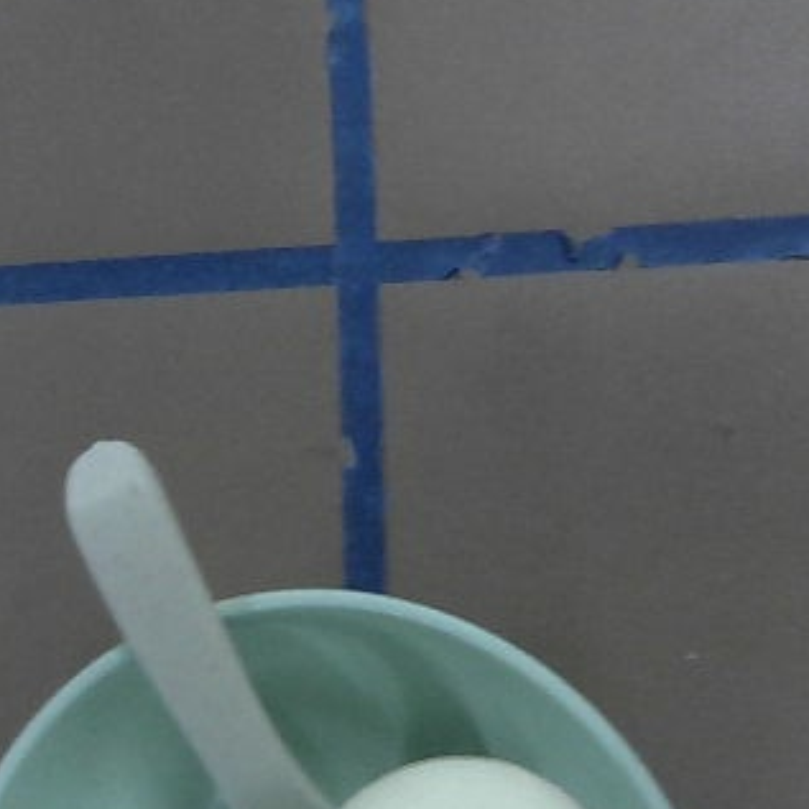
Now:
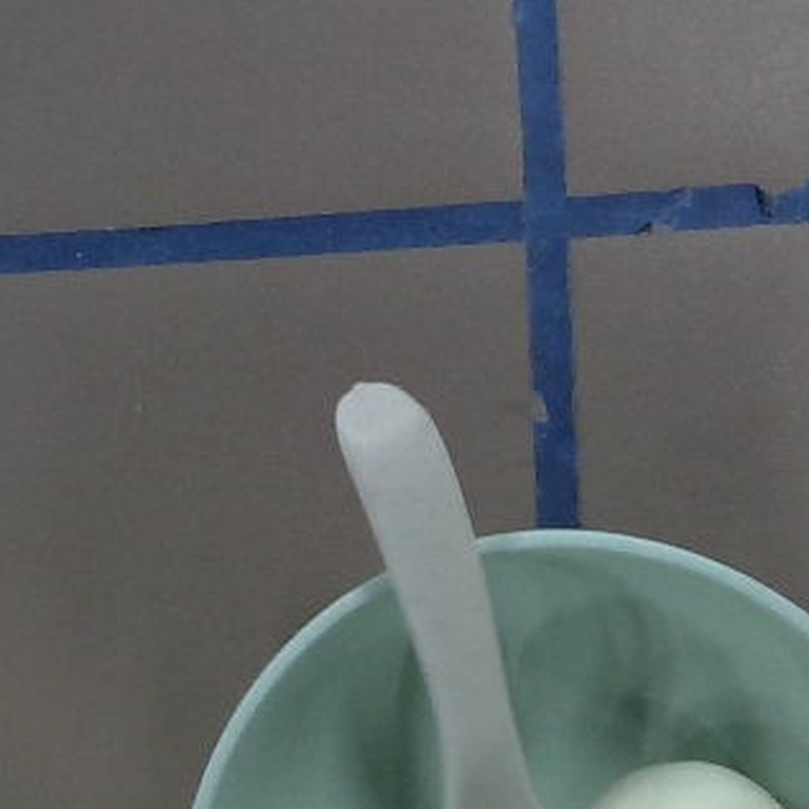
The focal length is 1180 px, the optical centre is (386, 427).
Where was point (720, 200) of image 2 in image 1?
[527, 246]
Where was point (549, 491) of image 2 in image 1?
[358, 536]
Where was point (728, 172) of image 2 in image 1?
[534, 218]
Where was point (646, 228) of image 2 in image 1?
[455, 273]
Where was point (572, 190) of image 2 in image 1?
[382, 234]
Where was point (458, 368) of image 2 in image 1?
[268, 413]
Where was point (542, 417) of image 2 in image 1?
[351, 462]
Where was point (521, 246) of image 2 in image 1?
[333, 290]
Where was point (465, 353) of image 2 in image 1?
[276, 398]
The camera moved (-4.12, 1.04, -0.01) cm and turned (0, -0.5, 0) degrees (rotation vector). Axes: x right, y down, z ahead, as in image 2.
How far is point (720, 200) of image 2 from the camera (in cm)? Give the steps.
In image 1: (527, 246)
Lens distortion: small
Corrected for the turn = (527, 246) rotated by (0, 0.5, 0) degrees = (537, 246)
Shift in x = 537 − 720 = -183 px
Pixels from centre = 537 − 386 = 151 px
Depth = (focal length × move right − pixels from centre × move ahead) / shift = (1180 × (-4.12) − 151 × (-0.01)) / (-183) = (-4861.6 − (-1.51)) / (-183) = -4860.09 / (-183) = 26.6 cm
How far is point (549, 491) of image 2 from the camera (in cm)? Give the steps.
In image 1: (358, 536)
Lens distortion: small
Corrected for the turn = (358, 536) rotated by (0, 0.5, 0) degrees = (368, 536)
Shift in x = 368 − 549 = -181 px
Pixels from centre = 368 − 386 = -18 px
Depth = (focal length × move right − pixels from centre × move ahead) / shift = (1180 × (-4.12) − (-18) × (-0.01)) / (-181) = (-4861.6 − 0.18) / (-181) = -4861.78 / (-181) = 26.9 cm
